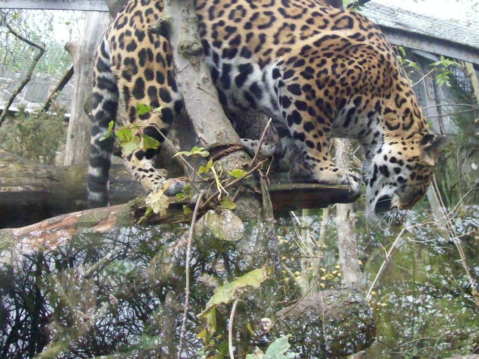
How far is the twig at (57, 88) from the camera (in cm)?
480.0
